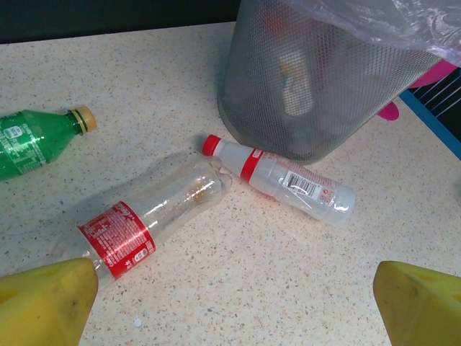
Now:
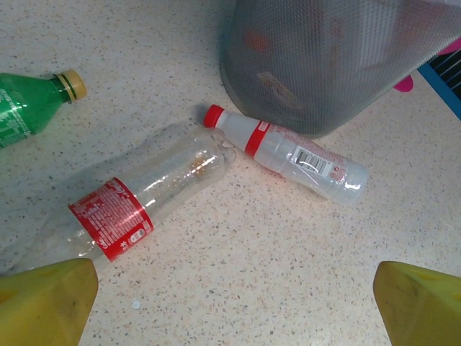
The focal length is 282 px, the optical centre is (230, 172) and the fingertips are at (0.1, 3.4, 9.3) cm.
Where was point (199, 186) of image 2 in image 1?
[198, 209]
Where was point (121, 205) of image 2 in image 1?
[127, 226]
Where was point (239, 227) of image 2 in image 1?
[236, 248]
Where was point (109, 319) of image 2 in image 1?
[112, 336]
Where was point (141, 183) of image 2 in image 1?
[145, 206]
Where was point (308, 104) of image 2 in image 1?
[297, 132]
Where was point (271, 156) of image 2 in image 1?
[265, 180]
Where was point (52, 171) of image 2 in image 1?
[63, 197]
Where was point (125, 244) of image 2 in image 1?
[130, 262]
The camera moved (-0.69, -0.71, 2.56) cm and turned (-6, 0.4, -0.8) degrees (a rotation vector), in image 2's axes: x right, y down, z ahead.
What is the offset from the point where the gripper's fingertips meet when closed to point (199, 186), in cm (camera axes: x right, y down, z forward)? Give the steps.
Match in image 1: (198, 209)
Lens distortion: small
Without the rotation = (198, 209) rotated by (6, -0.4, 0.8) degrees = (196, 179)
Shift in y = 179 − 186 = -7 px, too small to triangulate
Depth ≈ 31.1 cm
Right of the camera = (x − centre x) × depth ÷ focal length = (199 − 230) × 31.1 ÷ 282 = -3.4 cm
Down from the camera = (y − centre y) × depth ÷ focal length = (186 − 172) × 31.1 ÷ 282 = 1.5 cm
Offset = (right, down, depth) − fingertips = (-3.4, 1.5, 31.1) − (0.1, 3.4, 9.3) = (-3.5, -1.9, 21.8) cm
Between the fingers? no
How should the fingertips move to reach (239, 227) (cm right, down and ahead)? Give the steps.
Match in image 1: (236, 248)
Lens distortion: small
Without the rotation = (236, 248) rotated by (6, -0.4, 0.8) degrees = (233, 217)
Shift in y = 217 − 227 = -10 px
Pixels from centre = 217 − 172 = 45 px
Depth = (focal length × move down − pixels from centre × move ahead) ÷ shift = (282 × (-0.71) − 45 × 2.56) ÷ (-10) = (-200.22 − 115.2) ÷ (-10) = -315.42 ÷ (-10) = 31.5 cm
Right of the camera = (x − centre x) × depth ÷ focal length = (239 − 230) × 31.5 ÷ 282 = 1.0 cm
Down from the camera = (y − centre y) × depth ÷ focal length = (227 − 172) × 31.5 ÷ 282 = 6.1 cm
Offset = (right, down, depth) − fingertips = (1.0, 6.1, 31.5) − (0.1, 3.4, 9.3) = (0.9, 2.7, 22.2) cm
Between the fingers? no
